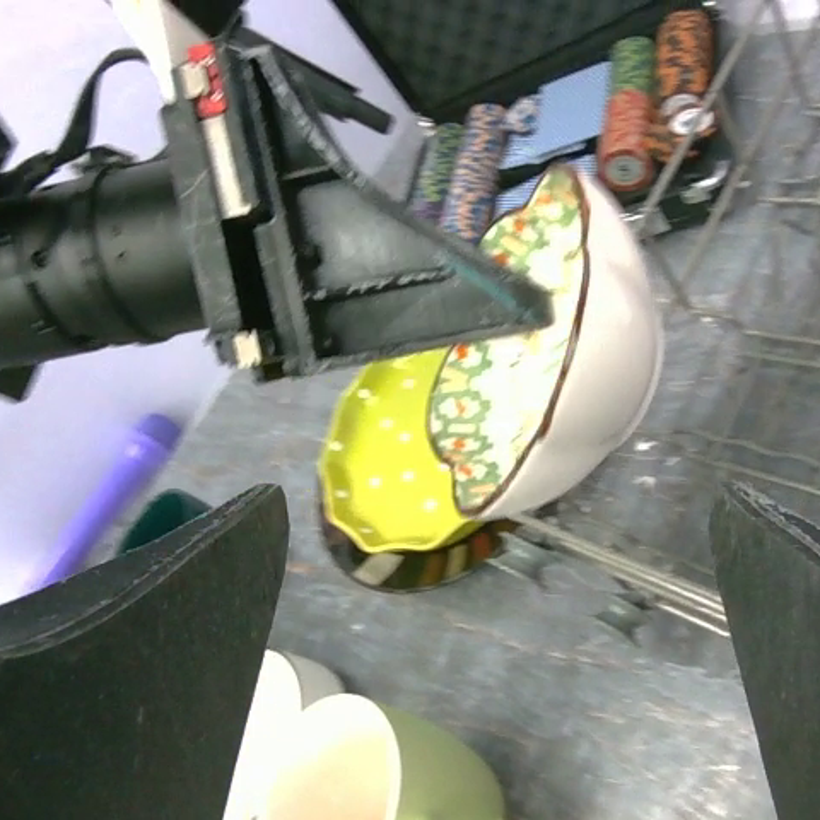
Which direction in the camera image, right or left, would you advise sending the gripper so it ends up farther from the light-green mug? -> right
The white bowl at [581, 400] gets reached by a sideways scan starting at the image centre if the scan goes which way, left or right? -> right
